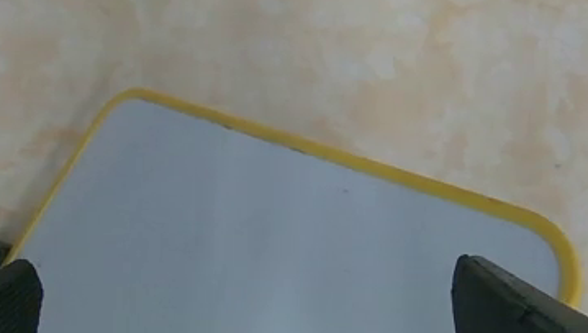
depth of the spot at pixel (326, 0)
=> 18.2 in
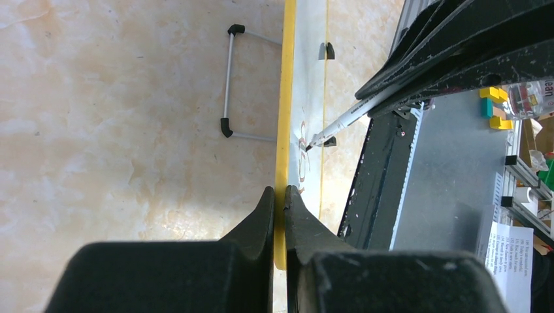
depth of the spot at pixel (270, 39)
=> 16.4 in
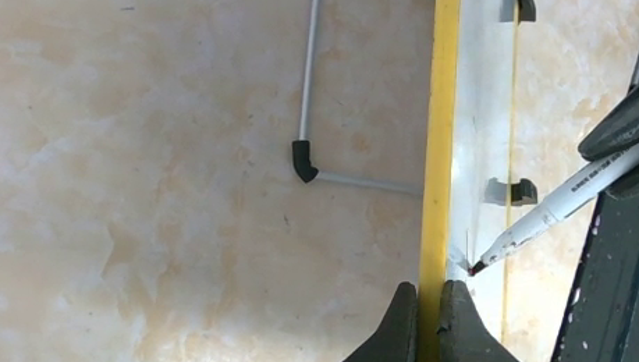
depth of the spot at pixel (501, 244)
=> 8.0 in
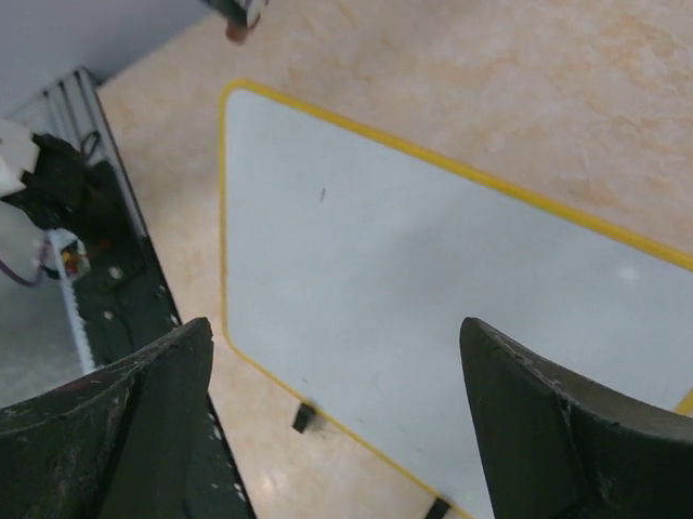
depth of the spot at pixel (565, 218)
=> 9.2 in
